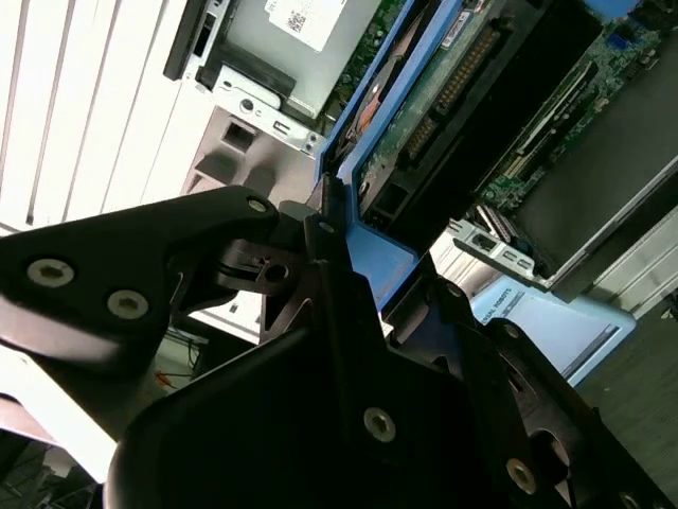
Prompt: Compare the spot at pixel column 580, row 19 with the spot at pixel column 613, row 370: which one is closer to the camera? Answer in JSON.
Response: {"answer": "spot at pixel column 580, row 19"}

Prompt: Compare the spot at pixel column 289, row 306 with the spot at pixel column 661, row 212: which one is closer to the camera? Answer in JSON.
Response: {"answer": "spot at pixel column 289, row 306"}

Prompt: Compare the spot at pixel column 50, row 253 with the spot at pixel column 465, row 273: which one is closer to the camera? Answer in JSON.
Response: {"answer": "spot at pixel column 50, row 253"}

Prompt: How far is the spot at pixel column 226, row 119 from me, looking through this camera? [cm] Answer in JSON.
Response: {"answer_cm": 44.6}

